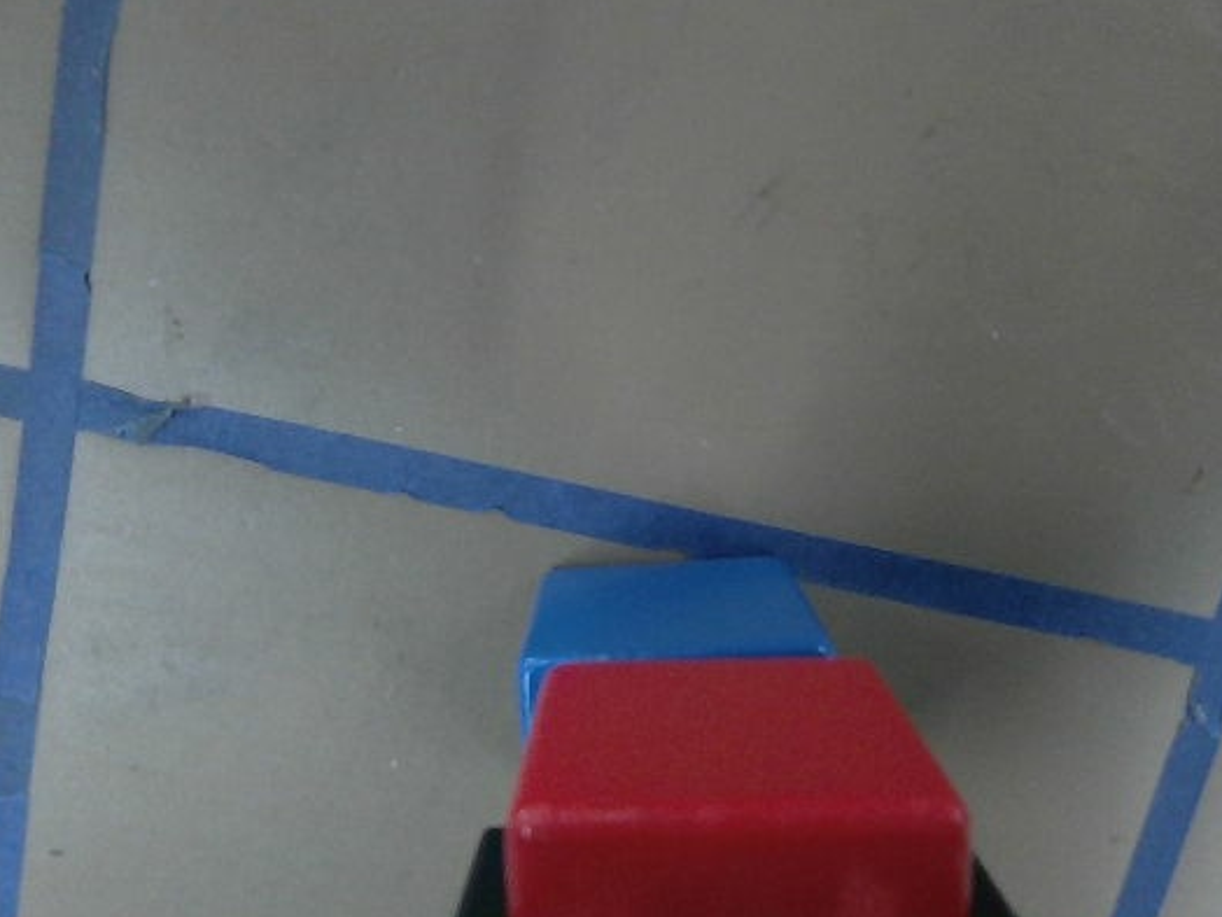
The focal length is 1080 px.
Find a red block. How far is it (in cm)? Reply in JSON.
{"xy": [738, 831], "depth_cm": 11.7}
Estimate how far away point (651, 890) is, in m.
0.117
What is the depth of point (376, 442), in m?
0.207
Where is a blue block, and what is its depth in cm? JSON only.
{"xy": [717, 607], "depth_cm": 18.6}
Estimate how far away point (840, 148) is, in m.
0.198
